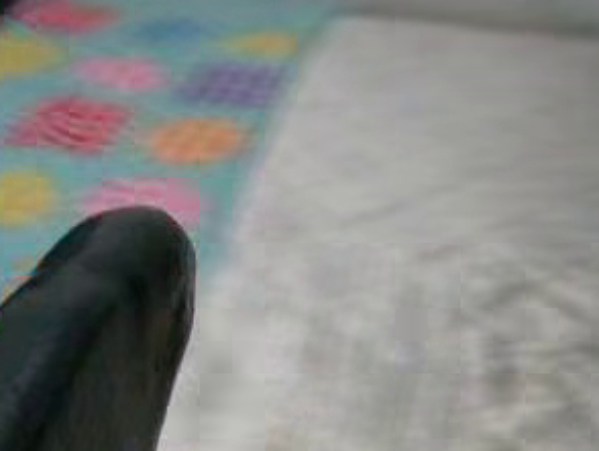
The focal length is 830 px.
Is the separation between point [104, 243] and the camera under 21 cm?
Yes
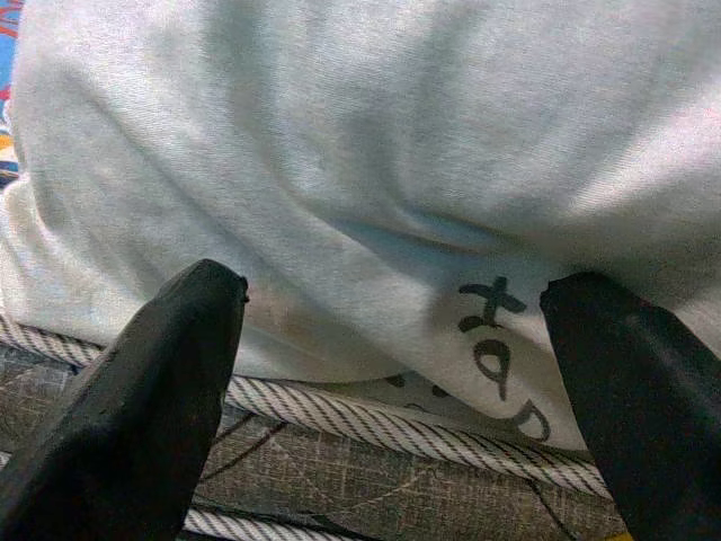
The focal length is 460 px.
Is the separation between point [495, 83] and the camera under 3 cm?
No
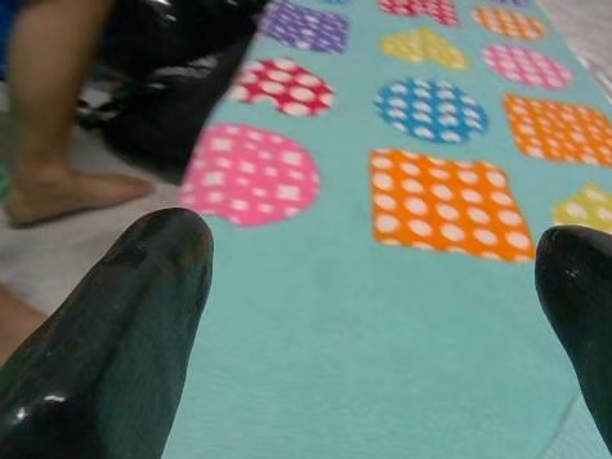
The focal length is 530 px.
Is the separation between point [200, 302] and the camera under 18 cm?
Yes
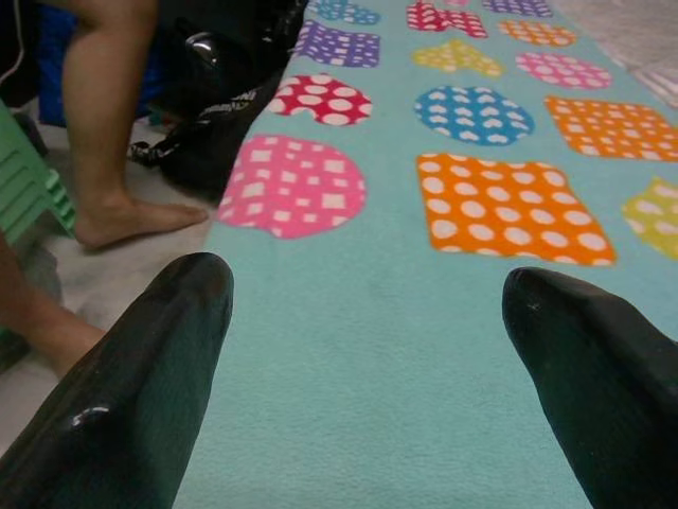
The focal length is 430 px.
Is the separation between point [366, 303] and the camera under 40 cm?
Yes
